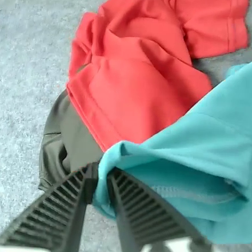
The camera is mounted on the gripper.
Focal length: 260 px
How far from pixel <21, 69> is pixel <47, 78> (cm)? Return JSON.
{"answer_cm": 5.2}
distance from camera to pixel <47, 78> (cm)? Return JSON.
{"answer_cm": 36.5}
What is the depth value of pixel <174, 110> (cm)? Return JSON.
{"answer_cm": 21.9}
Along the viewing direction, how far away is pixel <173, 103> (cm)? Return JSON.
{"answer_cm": 22.3}
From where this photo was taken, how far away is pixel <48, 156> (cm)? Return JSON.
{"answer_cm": 29.5}
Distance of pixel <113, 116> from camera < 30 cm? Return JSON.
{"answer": true}
